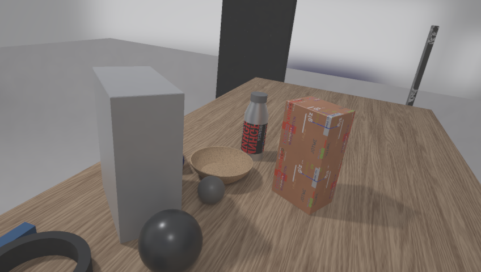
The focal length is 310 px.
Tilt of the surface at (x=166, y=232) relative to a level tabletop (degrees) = 34
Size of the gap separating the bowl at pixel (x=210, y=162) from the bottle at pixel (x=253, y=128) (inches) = 1.0
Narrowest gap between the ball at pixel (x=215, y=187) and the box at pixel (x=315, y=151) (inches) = 3.3
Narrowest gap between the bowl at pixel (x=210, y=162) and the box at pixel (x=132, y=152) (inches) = 2.1
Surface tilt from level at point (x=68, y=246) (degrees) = 90
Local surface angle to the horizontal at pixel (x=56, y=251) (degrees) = 90
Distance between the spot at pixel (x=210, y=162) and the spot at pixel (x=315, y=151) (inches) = 8.0
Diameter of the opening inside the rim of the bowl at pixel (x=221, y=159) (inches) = 3.9
